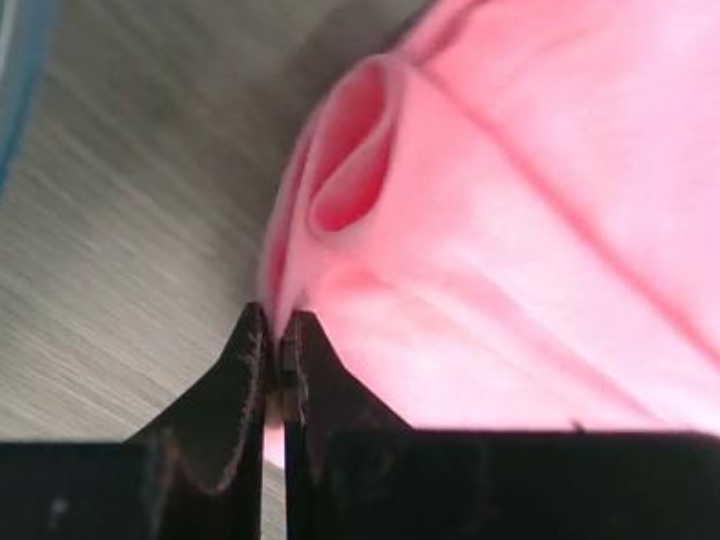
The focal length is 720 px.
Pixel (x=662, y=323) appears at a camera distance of 0.194 m.
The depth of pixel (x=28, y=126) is 0.137 m.
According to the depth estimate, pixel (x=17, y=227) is 0.148 m from the camera.
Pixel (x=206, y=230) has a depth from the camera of 0.161 m.
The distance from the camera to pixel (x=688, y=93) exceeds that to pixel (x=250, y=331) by 0.039 m.
